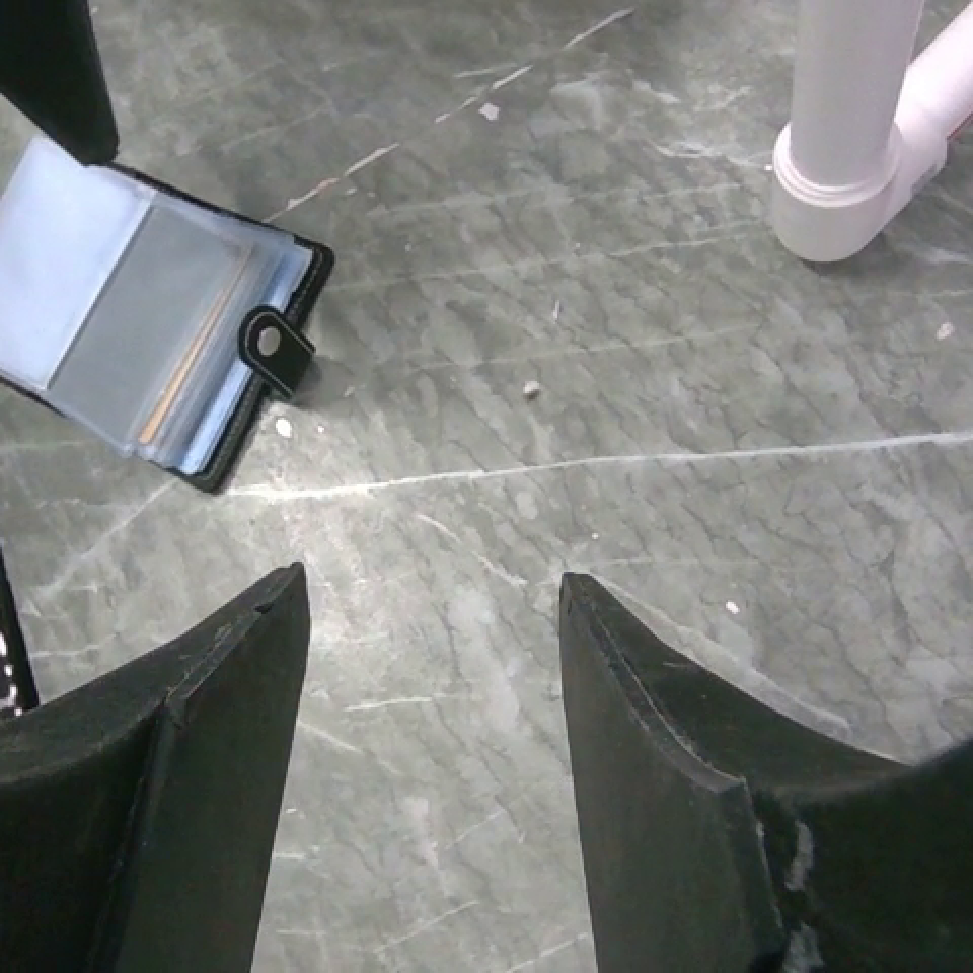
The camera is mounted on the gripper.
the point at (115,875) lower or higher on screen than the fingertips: Lower.
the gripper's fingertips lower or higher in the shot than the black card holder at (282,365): Lower.
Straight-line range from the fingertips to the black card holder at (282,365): 7.1in.
